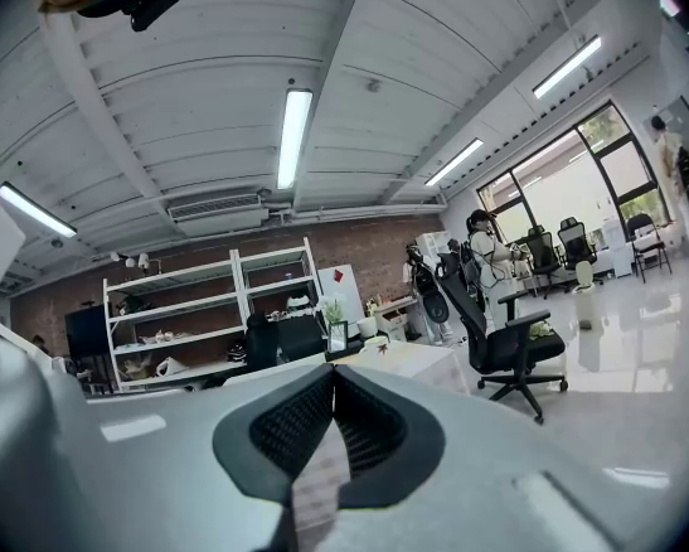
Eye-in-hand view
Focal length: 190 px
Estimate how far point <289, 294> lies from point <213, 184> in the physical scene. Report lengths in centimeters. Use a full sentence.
Point <213, 184> and point <289, 294> are 191 centimeters apart.
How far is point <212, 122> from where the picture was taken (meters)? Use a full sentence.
In camera coordinates, point <212, 122> has a depth of 1.25 meters.
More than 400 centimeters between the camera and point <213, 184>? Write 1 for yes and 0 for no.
0
